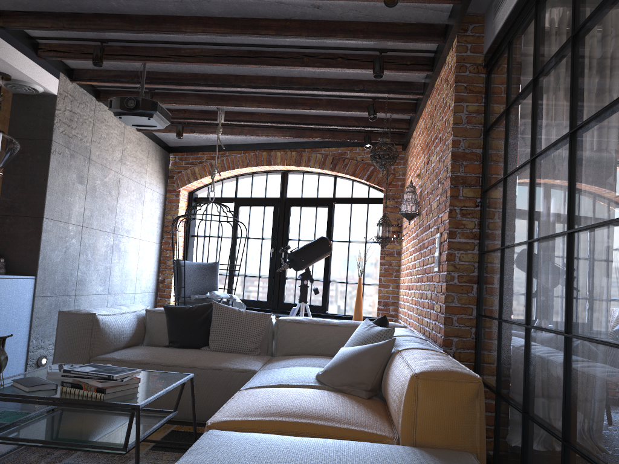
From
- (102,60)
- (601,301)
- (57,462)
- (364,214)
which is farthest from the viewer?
(364,214)

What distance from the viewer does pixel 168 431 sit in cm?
317

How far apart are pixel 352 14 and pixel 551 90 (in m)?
1.71

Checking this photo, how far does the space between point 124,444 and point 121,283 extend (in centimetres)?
428

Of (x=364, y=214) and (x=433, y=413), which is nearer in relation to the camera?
(x=433, y=413)

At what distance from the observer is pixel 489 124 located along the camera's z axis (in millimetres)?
3255

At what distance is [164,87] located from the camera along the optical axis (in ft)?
17.0

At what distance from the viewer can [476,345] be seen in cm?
321

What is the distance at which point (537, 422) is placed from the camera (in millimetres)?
2158

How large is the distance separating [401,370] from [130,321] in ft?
7.92

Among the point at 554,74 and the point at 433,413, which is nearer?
the point at 433,413

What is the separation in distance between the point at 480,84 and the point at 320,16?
115 cm

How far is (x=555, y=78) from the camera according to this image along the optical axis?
2.22 metres

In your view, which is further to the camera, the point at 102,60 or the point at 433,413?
the point at 102,60

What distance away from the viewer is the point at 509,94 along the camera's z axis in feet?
9.44

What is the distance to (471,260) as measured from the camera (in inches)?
129

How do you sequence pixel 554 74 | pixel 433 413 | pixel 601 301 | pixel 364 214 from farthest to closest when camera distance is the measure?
1. pixel 364 214
2. pixel 554 74
3. pixel 433 413
4. pixel 601 301

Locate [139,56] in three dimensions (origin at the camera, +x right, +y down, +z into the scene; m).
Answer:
(-1.35, -1.42, 4.26)

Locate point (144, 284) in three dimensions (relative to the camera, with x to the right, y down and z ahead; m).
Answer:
(-2.13, 0.64, 6.93)

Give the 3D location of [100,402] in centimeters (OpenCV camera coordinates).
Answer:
(-84, 67, 214)

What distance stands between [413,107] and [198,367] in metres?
3.17

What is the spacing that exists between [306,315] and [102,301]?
8.03ft

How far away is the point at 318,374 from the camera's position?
2881 mm
